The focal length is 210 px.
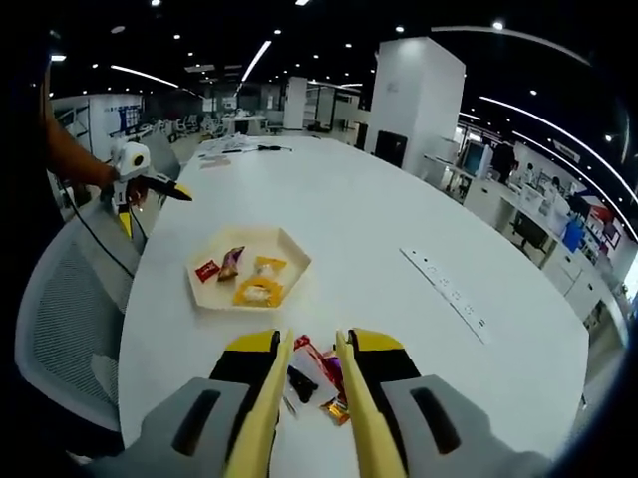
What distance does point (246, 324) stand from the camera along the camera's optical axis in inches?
10.79

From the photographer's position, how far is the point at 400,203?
0.705 metres

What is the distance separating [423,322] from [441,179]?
3.461 metres

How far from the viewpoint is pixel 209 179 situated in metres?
0.710

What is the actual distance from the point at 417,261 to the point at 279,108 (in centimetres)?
716.2

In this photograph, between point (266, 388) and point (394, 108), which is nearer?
point (266, 388)

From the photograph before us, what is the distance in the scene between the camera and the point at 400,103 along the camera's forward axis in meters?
2.372

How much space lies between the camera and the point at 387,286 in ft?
1.209

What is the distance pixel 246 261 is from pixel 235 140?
1139 millimetres

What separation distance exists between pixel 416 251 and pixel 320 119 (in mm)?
6982

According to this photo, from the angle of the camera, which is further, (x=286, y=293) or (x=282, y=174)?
(x=282, y=174)

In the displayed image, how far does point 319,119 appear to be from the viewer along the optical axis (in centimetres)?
617.0

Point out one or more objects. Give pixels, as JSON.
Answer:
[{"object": "pale hexagonal tray", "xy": [246, 272]}]

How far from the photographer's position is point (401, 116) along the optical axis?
2.435 meters

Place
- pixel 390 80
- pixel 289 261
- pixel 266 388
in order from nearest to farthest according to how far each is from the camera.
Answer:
1. pixel 266 388
2. pixel 289 261
3. pixel 390 80

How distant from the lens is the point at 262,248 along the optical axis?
1.347 ft

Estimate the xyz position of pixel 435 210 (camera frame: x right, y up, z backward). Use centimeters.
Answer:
(45.6, 11.3, -70.9)

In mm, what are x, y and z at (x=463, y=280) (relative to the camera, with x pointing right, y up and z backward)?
(340, -93, -396)
